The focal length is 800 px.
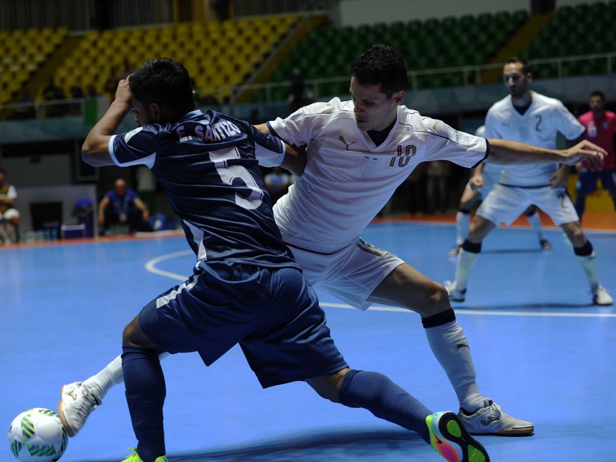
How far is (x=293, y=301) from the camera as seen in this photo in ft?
9.66

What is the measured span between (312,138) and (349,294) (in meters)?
0.79

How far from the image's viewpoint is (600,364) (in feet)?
15.0

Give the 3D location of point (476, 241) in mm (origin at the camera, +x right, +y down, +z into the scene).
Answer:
(1418, 85, 6692)

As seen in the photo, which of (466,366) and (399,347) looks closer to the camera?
(466,366)

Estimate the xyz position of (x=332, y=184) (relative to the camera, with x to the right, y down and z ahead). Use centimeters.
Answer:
(11, -21, 362)

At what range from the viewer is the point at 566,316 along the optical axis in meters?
6.15

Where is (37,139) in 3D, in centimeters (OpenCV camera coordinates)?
(-685, -233, 2017)

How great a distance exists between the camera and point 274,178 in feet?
59.0

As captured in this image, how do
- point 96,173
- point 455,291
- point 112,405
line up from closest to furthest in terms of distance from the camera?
point 112,405 → point 455,291 → point 96,173

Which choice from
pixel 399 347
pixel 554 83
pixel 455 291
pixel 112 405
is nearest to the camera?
pixel 112 405

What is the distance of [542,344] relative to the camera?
520 centimetres

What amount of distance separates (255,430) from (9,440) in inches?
42.2

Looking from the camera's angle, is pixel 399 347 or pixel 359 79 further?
pixel 399 347

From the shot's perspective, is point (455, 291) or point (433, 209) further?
point (433, 209)

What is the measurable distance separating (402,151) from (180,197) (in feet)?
3.69

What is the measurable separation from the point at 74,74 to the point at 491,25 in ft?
39.2

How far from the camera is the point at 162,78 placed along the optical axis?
2914 millimetres

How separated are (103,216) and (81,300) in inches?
384

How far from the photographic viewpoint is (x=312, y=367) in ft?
9.79

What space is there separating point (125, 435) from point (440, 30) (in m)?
19.0

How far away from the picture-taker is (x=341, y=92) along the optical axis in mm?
18971

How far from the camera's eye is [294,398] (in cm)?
424
